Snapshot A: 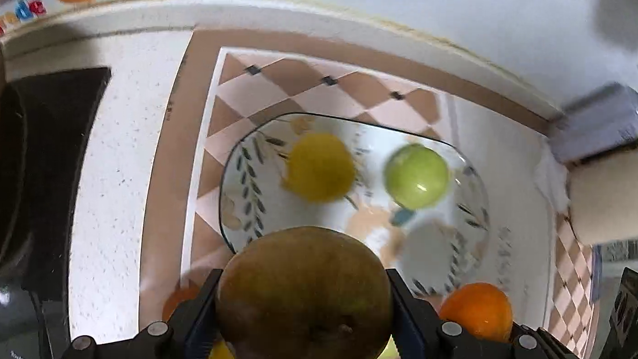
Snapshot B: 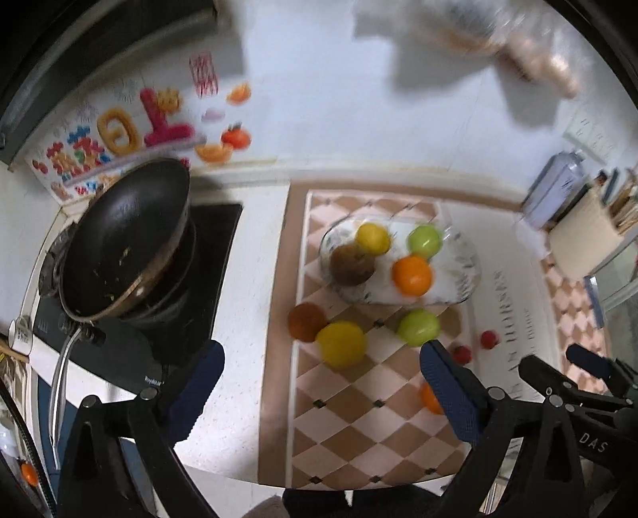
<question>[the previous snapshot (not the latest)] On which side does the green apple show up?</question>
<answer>right</answer>
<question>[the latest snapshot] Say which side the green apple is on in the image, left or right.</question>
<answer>right</answer>
